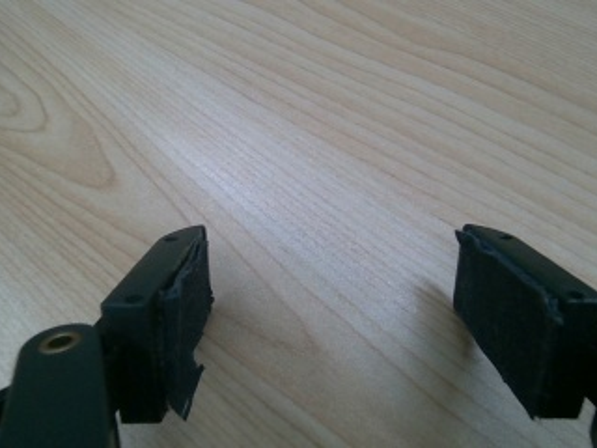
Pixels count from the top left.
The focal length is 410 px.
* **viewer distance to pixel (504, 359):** 0.075 m.
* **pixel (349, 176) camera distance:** 0.132 m.
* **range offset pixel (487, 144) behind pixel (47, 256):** 0.024 m.
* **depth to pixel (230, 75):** 0.155 m.
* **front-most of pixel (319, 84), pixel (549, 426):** Pixel (549, 426).
